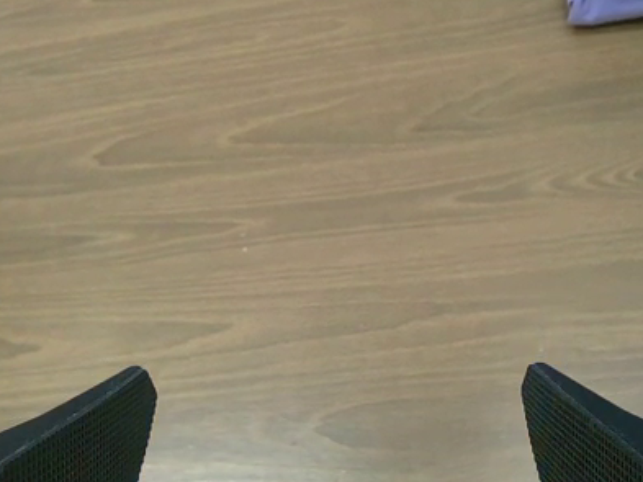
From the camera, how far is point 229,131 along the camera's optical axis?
1.577ft

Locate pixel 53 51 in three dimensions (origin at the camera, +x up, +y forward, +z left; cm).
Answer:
(15.8, 56.9, 22.5)

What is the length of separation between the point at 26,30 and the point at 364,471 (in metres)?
0.484

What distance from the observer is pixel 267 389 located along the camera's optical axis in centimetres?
37.9

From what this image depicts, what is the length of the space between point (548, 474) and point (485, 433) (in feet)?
0.726

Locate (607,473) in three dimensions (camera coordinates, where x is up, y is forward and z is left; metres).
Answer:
(-0.036, 0.096, -0.045)

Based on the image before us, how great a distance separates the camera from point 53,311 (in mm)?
443

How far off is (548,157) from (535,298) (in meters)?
0.097

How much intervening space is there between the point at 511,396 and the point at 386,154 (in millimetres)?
182

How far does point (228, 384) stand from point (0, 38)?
15.84 inches

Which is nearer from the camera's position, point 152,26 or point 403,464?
point 403,464

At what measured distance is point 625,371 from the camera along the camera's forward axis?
0.334 metres

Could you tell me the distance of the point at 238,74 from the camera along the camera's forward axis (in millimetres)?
506

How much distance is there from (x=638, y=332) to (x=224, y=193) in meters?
0.278

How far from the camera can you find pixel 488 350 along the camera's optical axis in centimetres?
35.8

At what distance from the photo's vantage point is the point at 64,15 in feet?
1.928

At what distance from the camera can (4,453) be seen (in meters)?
0.096

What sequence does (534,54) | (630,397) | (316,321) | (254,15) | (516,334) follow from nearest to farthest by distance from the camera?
(630,397) < (516,334) < (316,321) < (534,54) < (254,15)

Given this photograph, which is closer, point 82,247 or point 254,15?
point 82,247

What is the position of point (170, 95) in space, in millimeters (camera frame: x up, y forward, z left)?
(110, 512, 114)

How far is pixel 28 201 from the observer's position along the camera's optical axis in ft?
1.627

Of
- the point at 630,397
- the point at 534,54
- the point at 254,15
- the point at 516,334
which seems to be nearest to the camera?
the point at 630,397

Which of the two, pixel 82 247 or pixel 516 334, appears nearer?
pixel 516 334
